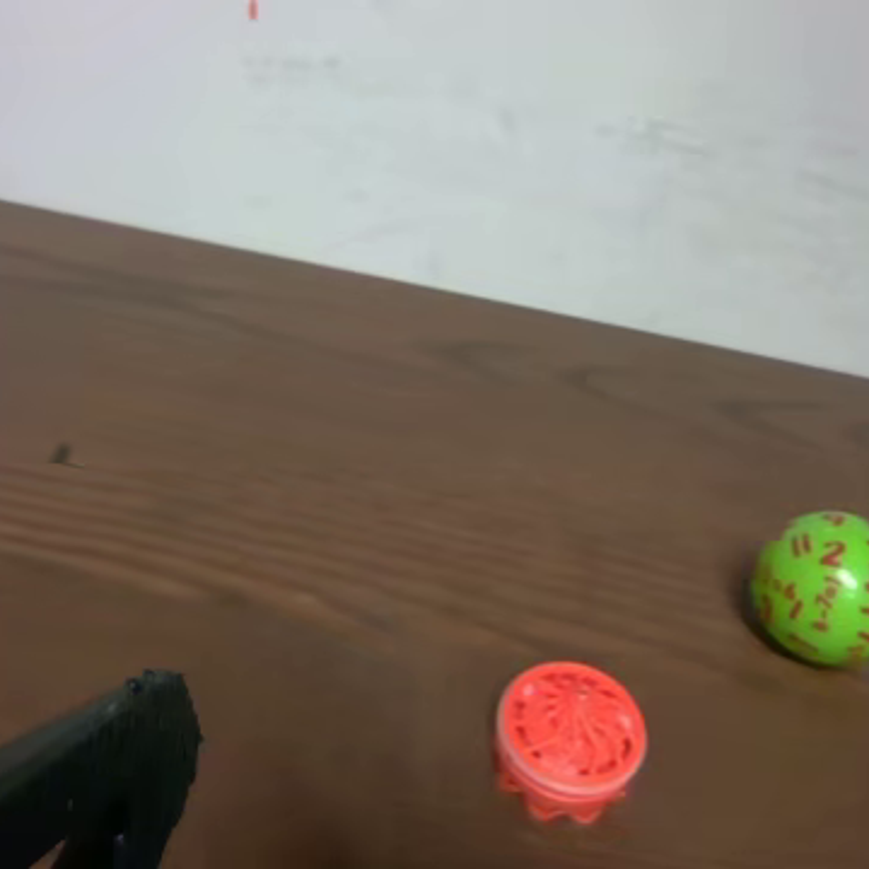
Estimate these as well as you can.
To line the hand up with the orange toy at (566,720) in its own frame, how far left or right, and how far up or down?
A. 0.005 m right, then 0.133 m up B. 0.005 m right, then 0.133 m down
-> B.
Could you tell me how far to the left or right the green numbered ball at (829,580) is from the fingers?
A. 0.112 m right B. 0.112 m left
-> A.
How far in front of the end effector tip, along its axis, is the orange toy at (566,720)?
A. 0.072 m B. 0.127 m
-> B.
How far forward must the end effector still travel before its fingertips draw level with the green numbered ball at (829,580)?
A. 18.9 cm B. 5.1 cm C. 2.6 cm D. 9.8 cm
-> A.
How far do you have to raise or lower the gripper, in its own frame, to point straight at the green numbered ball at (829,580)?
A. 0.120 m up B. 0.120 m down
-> B.
